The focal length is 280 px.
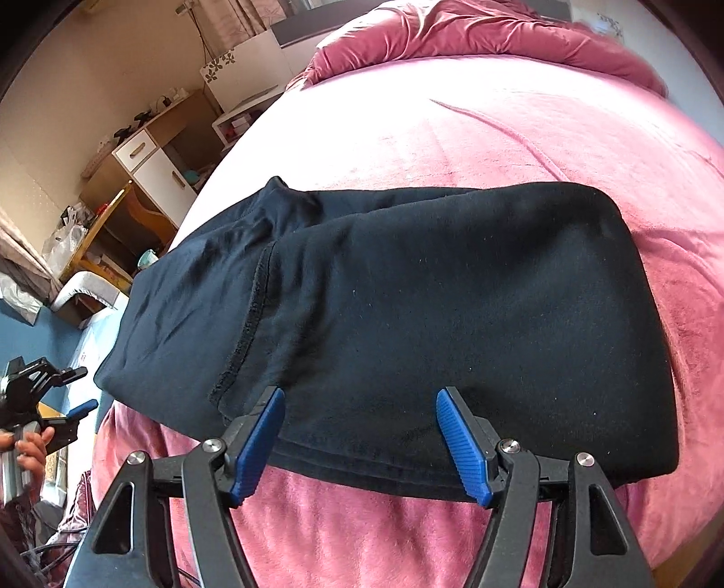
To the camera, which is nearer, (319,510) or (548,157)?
(319,510)

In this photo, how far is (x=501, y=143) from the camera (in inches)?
9.48

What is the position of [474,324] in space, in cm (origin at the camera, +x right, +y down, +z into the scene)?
(5.9, 0.6, 13.0)

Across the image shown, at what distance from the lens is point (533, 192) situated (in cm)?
12.6

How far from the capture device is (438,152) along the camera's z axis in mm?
259

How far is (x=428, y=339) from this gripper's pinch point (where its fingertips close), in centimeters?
4.3

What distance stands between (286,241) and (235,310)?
6.8 cm

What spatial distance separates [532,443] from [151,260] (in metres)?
1.44

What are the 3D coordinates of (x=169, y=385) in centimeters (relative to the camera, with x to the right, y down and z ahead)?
(-16.1, 6.4, 19.3)

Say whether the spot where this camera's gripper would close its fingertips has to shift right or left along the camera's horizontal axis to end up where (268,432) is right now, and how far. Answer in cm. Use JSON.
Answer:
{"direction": "left", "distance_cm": 3.4}

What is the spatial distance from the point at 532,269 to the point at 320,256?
12.8cm

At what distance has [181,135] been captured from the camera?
1.47 m

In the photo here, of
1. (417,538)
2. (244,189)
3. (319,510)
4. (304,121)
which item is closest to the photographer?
(417,538)

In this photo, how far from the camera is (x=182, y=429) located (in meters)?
0.17

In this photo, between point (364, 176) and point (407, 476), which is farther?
point (364, 176)

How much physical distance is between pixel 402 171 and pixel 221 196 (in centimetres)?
30.8

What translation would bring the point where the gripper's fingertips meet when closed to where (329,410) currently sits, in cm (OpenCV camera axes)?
(-1.5, 1.4, 0.7)

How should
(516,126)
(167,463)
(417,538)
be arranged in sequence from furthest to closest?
(516,126)
(417,538)
(167,463)

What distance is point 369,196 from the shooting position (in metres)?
0.20

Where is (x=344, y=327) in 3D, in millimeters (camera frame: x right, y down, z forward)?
(-7, 9, 157)

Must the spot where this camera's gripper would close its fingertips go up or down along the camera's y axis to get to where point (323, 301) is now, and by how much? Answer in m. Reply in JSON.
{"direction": "up", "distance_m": 0.043}

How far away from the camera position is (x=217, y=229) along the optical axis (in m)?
0.26

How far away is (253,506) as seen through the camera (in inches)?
5.53

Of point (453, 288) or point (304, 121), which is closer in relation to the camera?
point (453, 288)

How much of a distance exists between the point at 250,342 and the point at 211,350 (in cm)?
5.3

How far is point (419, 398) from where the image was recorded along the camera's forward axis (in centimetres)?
12.6

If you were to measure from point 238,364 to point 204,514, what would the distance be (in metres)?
0.13
